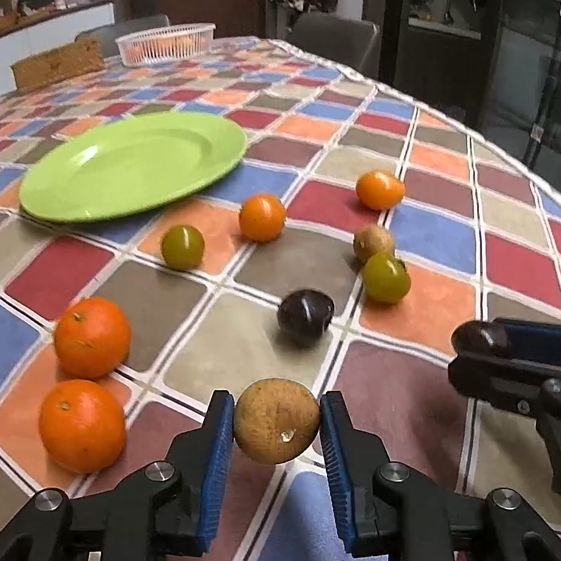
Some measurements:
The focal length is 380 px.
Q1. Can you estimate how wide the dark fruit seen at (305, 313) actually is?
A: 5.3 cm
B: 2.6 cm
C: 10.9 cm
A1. B

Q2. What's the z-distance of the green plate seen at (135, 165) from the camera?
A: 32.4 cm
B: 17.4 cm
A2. A

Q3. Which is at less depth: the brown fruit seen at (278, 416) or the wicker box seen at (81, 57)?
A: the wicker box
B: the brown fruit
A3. B

